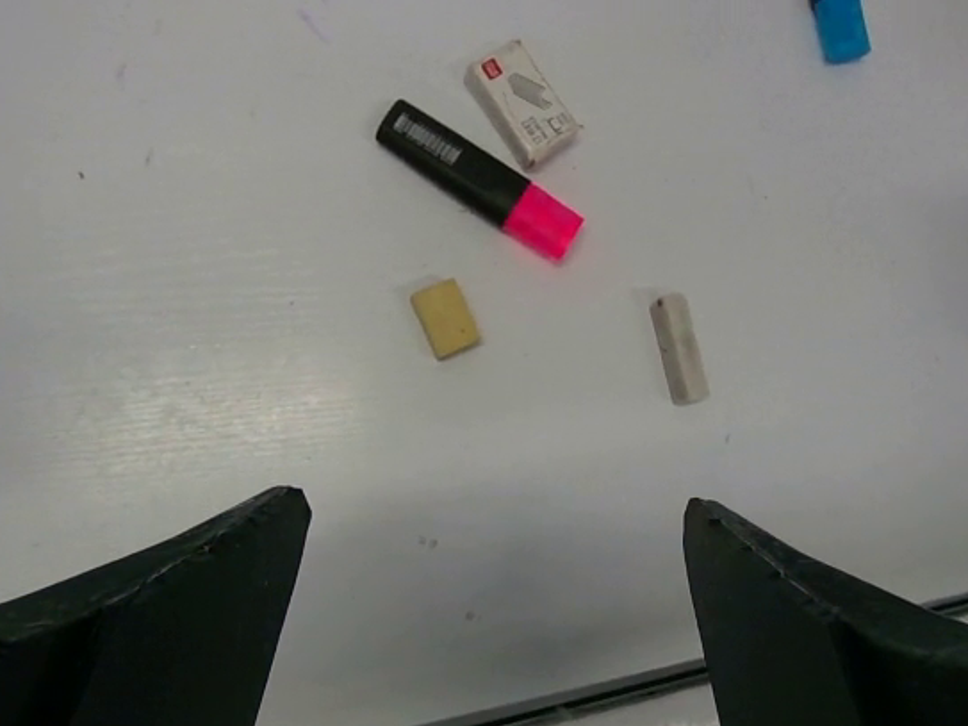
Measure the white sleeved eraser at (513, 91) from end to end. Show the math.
Real size ≈ 5.4 cm
Edge pixels: (489, 56), (555, 152)
Apparent size = √((555 − 489)² + (152 − 56)²) = 116 px
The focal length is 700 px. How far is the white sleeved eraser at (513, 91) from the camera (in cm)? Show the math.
Depth = focal length × real size ÷ apparent size = 700 × 5.4 ÷ 116 = 32.6 cm
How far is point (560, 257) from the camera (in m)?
0.34
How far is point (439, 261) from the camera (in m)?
0.34
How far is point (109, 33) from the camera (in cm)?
30.4
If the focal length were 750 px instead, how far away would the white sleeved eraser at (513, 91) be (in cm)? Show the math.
Depth = focal length × real size ÷ apparent size = 750 × 5.4 ÷ 116 = 34.9 cm
